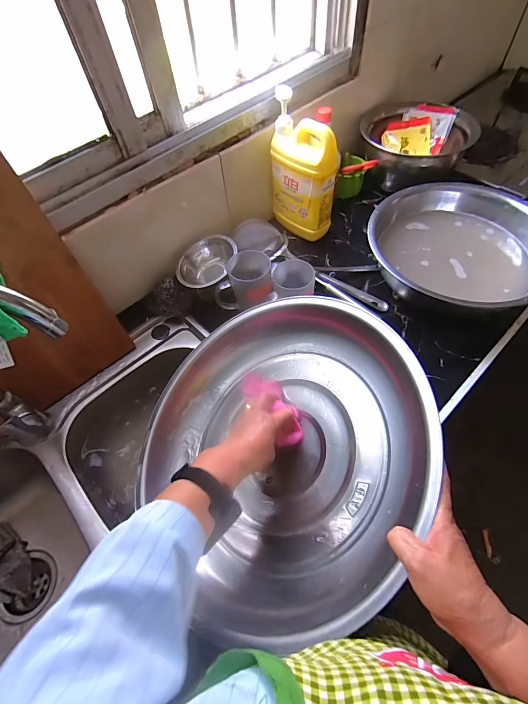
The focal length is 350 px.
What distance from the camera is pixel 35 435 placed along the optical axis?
1.753 feet

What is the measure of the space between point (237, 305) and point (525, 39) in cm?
153.7

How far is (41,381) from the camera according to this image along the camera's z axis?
23.74 inches

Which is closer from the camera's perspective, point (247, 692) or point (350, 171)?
point (247, 692)

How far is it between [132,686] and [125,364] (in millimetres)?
543

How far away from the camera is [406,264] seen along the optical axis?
714 millimetres

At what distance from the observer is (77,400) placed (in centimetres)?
64.3

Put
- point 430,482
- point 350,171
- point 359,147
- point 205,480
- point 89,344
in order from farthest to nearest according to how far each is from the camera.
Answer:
point 359,147 → point 350,171 → point 89,344 → point 205,480 → point 430,482

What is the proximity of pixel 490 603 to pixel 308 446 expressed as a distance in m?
0.265

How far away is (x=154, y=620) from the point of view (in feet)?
0.871

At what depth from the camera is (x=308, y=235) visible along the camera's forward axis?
815 millimetres

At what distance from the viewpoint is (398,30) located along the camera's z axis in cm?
81.4

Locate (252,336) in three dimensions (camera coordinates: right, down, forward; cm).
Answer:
(-1.9, -2.6, 57.9)

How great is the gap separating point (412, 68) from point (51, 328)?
44.95 inches

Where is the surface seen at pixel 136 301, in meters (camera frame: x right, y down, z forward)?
(-0.277, -0.111, 0.752)

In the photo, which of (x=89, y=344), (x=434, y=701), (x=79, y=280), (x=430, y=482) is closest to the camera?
(x=434, y=701)

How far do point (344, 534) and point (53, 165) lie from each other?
2.159ft

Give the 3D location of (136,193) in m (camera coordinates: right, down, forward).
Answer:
(-0.227, -0.283, 0.615)

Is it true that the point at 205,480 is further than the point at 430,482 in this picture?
Yes

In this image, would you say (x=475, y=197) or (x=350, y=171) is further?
(x=350, y=171)

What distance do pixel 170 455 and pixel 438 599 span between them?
42.1 cm

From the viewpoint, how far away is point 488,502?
140.3cm

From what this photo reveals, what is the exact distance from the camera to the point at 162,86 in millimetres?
595
